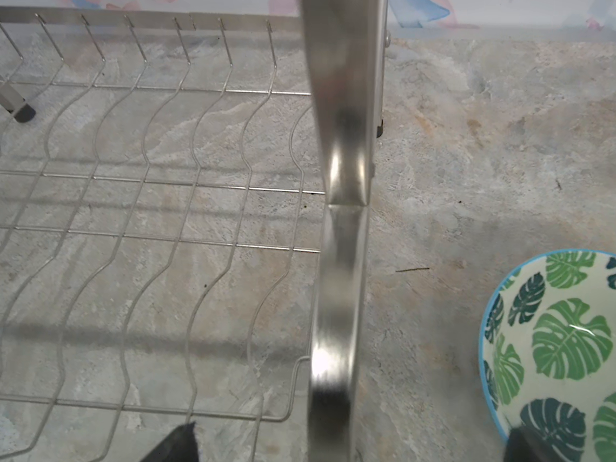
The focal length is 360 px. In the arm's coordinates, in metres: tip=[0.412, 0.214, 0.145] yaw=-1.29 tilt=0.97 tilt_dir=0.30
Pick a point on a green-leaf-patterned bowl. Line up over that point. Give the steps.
Green-leaf-patterned bowl: at (609, 364)
Going straight down, the gripper lands at: (347, 444)
Error right in the image ≈ 0.151 m
Error up in the image ≈ 0.039 m
Image right, in the arm's axes = (cos(yaw), sin(yaw)) = (cos(-1.29), sin(-1.29)) = (0.277, -0.961)
Image up, in the arm's axes = (-sin(yaw), cos(yaw)) = (0.961, 0.277)
Move = error right × image right + error up × image up = 0.151 × (0.277, -0.961) + 0.039 × (0.961, 0.277) = (0.079, -0.134) m
Goal = tip + move = (0.412, 0.214) + (0.079, -0.134) = (0.491, 0.080) m
Length of the move = √(0.079² + (-0.134)²) = 0.156 m
Lined up before the move (within 0.02 m)? 0.156 ≥ 0.02, so no
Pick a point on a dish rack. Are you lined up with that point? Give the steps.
Dish rack: at (115, 251)
Going straight down, the gripper lands at: (347, 444)
Error right in the image ≈ -0.170 m
Error up in the image ≈ 0.119 m
Image right, in the arm's axes = (cos(yaw), sin(yaw)) = (cos(-1.29), sin(-1.29)) = (0.277, -0.961)
Image up, in the arm's axes = (-sin(yaw), cos(yaw)) = (0.961, 0.277)
Move = error right × image right + error up × image up = -0.170 × (0.277, -0.961) + 0.119 × (0.961, 0.277) = (0.067, 0.196) m
Goal = tip + move = (0.412, 0.214) + (0.067, 0.196) = (0.479, 0.410) m
Length of the move = √(0.067² + 0.196²) = 0.207 m
Lined up (within 0.02 m)? 0.207 ≥ 0.02, so no
